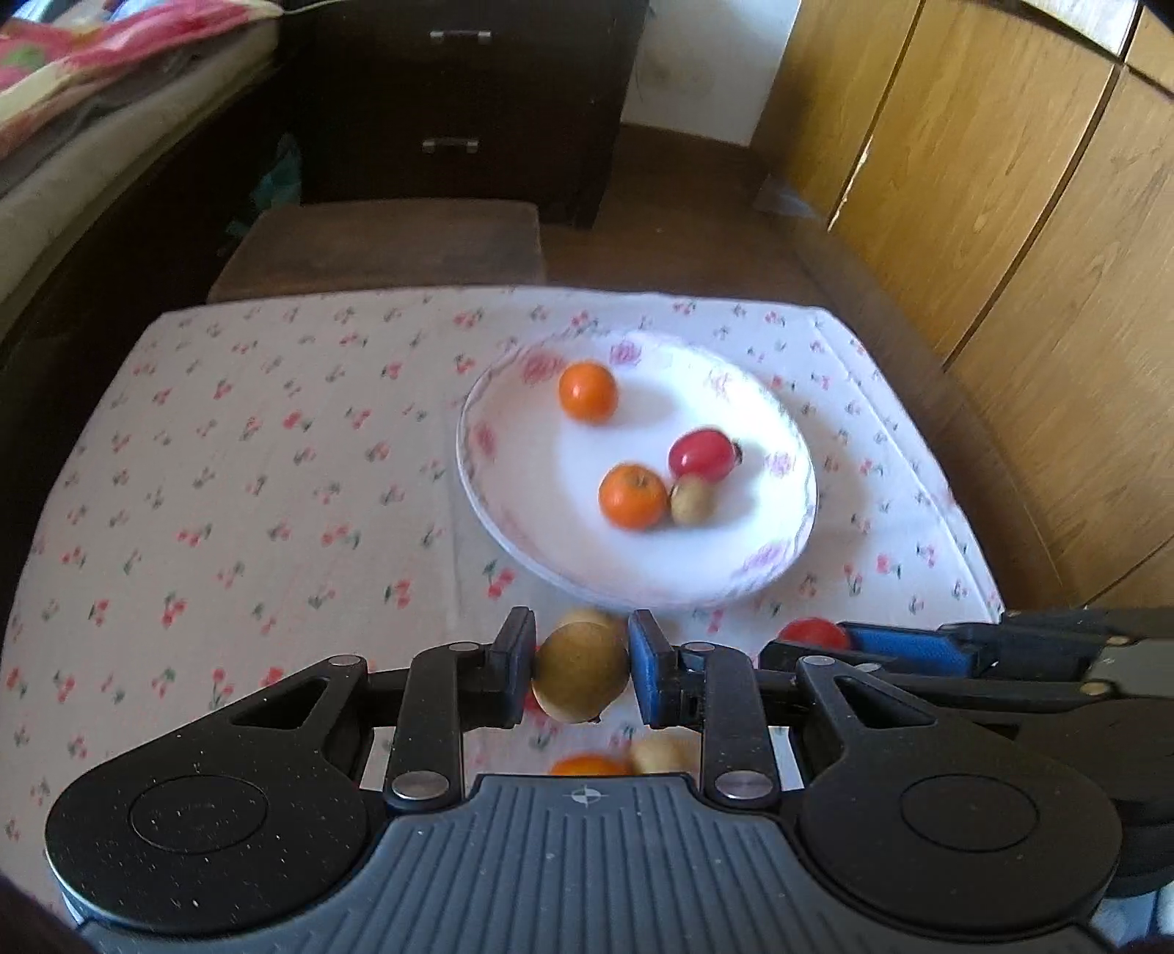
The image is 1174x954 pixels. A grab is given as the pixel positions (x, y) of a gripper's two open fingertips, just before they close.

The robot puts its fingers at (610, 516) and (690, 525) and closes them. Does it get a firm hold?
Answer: No

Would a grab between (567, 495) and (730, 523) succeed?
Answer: Yes

